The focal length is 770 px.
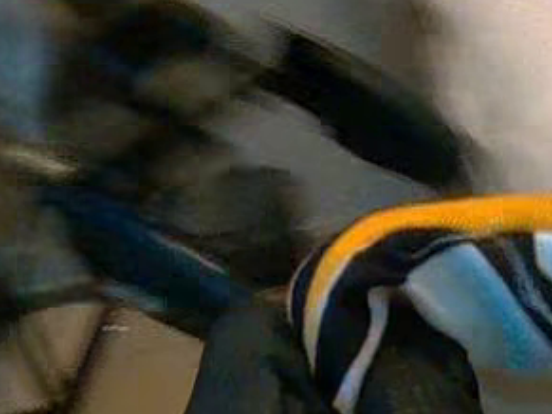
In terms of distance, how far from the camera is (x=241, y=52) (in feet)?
0.72

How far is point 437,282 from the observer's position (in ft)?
0.25

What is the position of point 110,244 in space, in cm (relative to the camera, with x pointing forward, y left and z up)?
(16.8, 3.6, -0.8)

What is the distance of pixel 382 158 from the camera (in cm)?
21.5

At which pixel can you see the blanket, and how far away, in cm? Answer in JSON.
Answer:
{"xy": [545, 278], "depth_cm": 7.8}

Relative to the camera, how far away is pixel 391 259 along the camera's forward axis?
7.9 cm

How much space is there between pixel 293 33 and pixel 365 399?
154 millimetres

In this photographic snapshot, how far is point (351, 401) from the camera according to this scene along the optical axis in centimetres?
7.1

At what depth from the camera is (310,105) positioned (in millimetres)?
218

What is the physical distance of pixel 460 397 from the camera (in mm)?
69

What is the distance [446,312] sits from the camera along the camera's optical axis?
7.8 centimetres

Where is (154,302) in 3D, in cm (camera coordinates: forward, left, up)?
(16.5, 2.6, -2.1)
